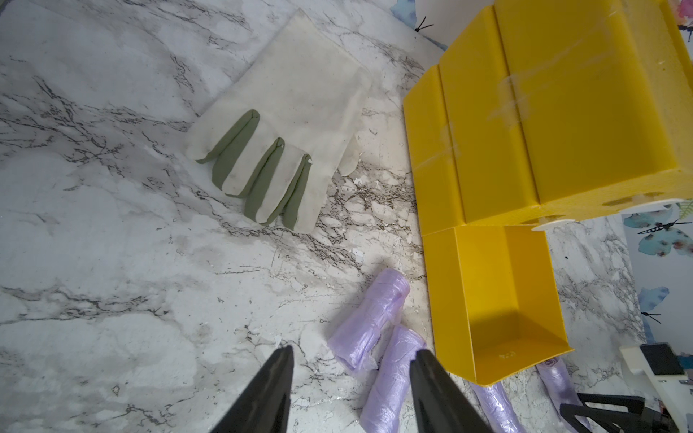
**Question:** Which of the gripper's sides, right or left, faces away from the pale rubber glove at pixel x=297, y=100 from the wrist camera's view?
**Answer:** right

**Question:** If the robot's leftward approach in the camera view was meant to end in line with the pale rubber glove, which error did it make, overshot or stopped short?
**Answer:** stopped short

